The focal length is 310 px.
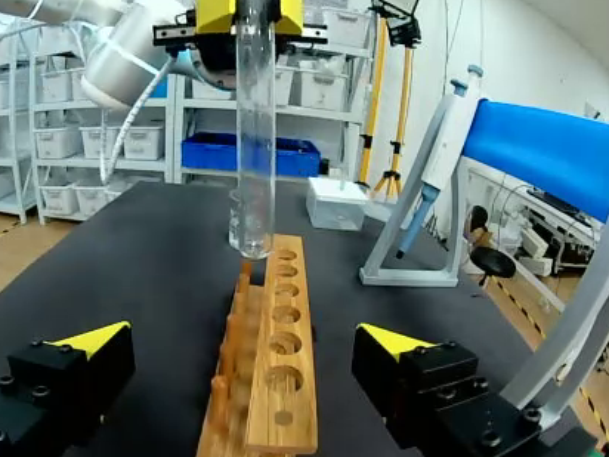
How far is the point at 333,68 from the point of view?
1580 millimetres

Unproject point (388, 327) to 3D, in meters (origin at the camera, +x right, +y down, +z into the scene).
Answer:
(0.101, 0.115, 0.346)

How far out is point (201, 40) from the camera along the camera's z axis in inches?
7.54

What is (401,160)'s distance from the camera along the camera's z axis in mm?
2472

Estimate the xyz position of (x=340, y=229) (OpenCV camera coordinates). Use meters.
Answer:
(0.070, 0.003, 0.601)

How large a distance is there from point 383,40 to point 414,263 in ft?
5.217

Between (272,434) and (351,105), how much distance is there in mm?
2254

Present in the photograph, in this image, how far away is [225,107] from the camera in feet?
5.660

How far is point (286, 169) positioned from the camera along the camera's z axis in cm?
183.2

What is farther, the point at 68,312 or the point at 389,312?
the point at 389,312

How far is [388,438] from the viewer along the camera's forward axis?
0.208 meters

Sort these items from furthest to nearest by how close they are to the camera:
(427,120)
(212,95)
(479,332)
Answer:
(427,120) → (212,95) → (479,332)

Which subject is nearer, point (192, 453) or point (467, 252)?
point (192, 453)

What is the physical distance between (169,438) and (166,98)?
6.297 ft

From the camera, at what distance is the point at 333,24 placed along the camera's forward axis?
1576mm

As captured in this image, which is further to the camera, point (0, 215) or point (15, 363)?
point (0, 215)

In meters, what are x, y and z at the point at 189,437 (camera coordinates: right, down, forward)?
(-0.078, 0.159, 0.185)

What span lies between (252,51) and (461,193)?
1.184ft

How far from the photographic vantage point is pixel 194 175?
2128 millimetres

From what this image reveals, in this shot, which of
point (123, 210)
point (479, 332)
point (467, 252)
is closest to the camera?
point (479, 332)

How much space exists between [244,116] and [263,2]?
0.061m

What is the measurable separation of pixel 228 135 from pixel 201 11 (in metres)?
2.246

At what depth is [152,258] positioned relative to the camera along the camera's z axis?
0.408 meters
